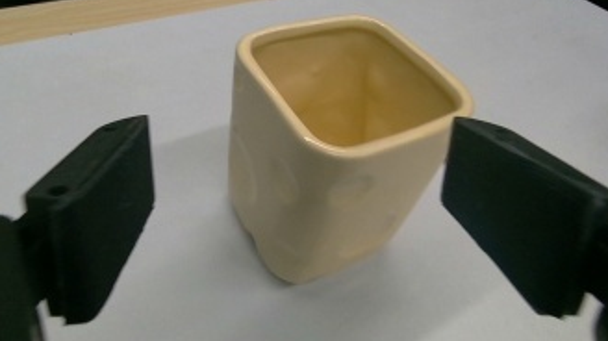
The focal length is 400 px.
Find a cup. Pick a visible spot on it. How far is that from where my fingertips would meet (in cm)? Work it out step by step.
Where the fingertips would meet: pixel (308, 144), depth ≈ 11.2 cm
Cup: pixel (347, 102), depth ≈ 22.8 cm
Ahead = object depth − fingertip depth = 22.8 − 11.2 = 11.6 cm
Right of the fingertips ≈ 3.3 cm
Down from the fingertips ≈ -2.2 cm
Distance = √(ahead² + right² + down²) = √(11.6² + 3.3² + (-2.2)²) = 12.3 cm
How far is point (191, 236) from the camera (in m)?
0.229
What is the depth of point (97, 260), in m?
0.076
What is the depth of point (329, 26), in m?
0.196
